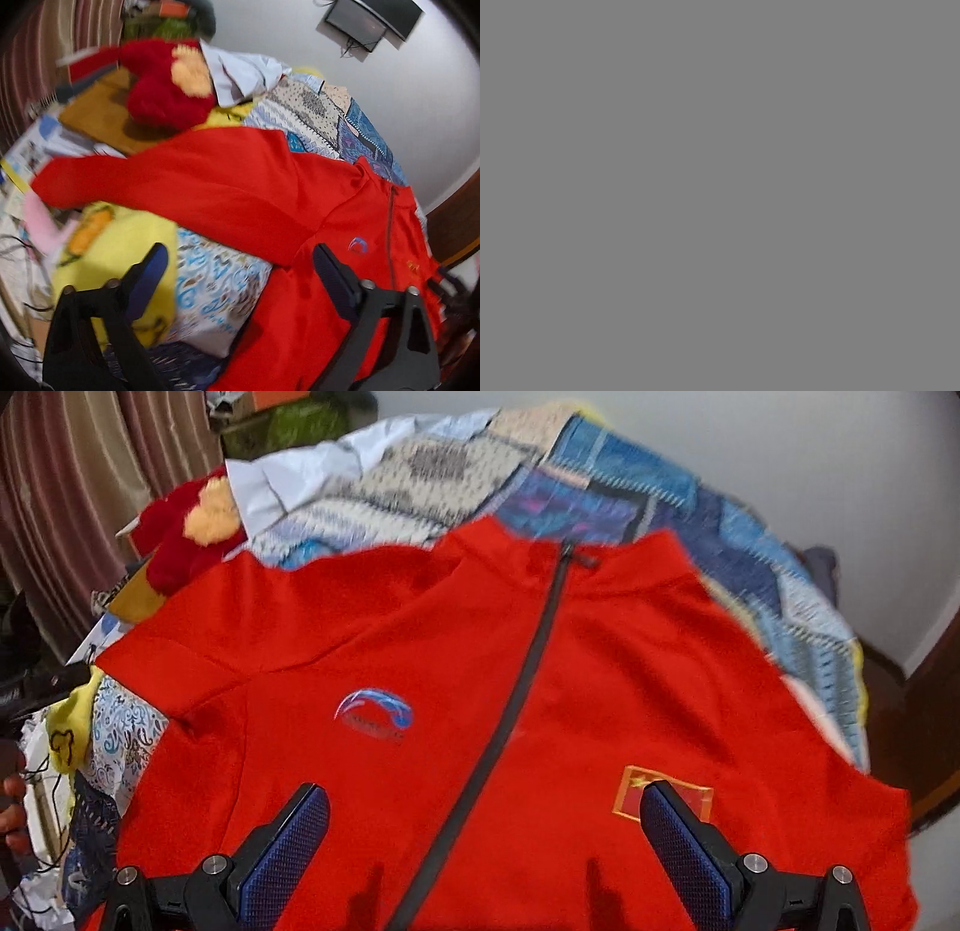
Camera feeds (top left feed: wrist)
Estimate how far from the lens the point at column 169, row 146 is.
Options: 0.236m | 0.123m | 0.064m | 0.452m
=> 0.236m
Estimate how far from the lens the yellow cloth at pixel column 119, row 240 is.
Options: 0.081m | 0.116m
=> 0.116m
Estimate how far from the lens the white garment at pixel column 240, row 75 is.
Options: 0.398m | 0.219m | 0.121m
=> 0.398m
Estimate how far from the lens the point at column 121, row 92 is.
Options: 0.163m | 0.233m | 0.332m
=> 0.332m
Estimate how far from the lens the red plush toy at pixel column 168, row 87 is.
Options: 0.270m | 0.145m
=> 0.270m
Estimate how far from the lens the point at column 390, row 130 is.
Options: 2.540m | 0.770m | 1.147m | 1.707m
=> 1.147m
